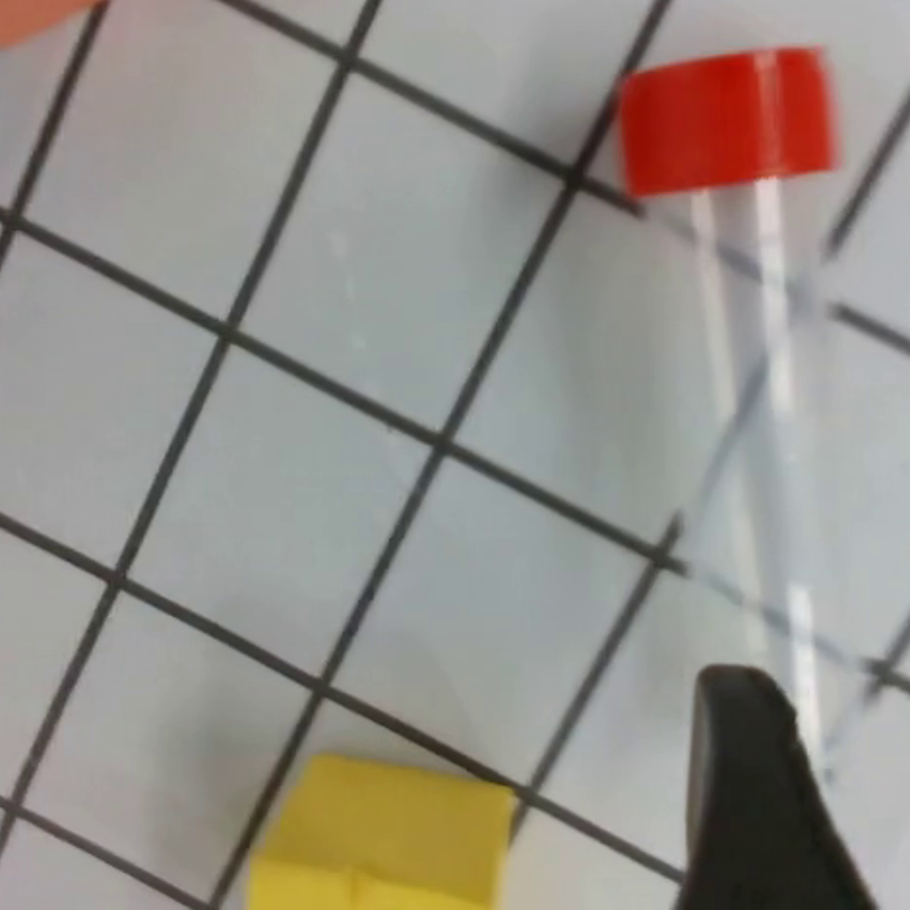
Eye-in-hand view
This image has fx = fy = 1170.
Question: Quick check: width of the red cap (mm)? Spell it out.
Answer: Eighteen millimetres

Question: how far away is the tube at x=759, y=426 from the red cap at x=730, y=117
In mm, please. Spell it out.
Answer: Forty-nine millimetres

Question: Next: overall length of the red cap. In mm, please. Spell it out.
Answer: Thirty-one millimetres

